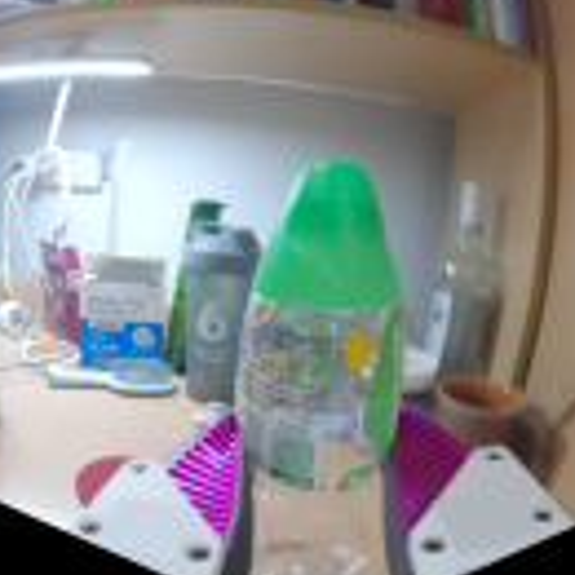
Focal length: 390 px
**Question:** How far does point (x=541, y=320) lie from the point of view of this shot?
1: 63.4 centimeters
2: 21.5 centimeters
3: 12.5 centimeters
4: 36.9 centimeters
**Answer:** 4

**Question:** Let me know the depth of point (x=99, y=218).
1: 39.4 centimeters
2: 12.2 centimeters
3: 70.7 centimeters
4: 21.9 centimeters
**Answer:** 3

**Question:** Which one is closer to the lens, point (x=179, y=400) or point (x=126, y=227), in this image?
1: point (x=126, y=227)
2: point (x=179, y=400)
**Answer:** 2

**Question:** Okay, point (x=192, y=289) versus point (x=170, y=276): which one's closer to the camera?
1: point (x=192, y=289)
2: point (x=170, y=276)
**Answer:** 1

